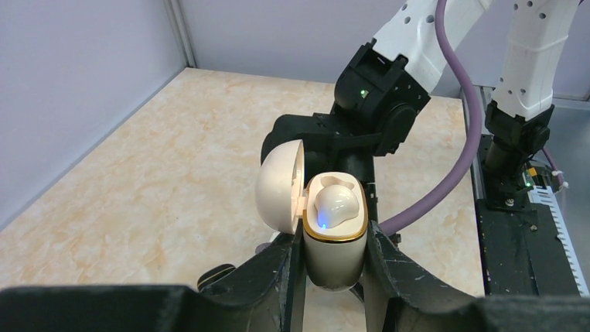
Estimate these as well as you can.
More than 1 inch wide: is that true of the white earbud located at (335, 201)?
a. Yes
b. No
b

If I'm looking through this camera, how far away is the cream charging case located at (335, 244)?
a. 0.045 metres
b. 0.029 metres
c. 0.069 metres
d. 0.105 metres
d

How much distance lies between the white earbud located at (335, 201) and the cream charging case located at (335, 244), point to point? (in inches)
0.5 inches

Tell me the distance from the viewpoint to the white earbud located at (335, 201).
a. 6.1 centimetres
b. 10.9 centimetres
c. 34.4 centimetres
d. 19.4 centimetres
b

